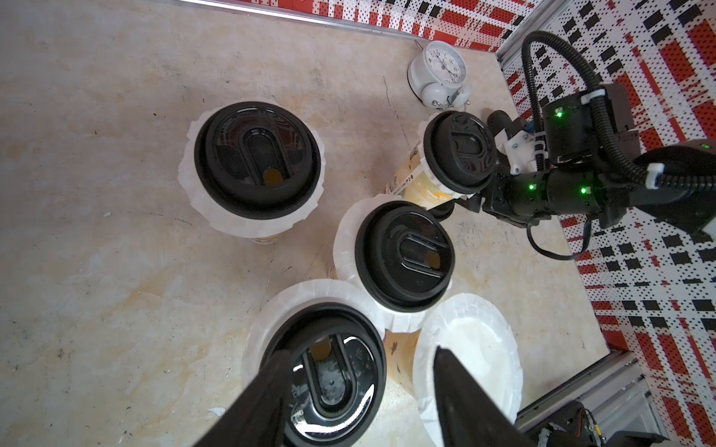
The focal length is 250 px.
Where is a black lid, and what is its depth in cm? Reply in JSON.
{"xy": [257, 155], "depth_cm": 18.0}
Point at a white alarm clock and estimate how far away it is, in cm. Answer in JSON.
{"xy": [436, 70], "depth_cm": 49.9}
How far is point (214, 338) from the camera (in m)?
0.297
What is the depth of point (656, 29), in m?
0.460
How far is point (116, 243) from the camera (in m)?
0.289
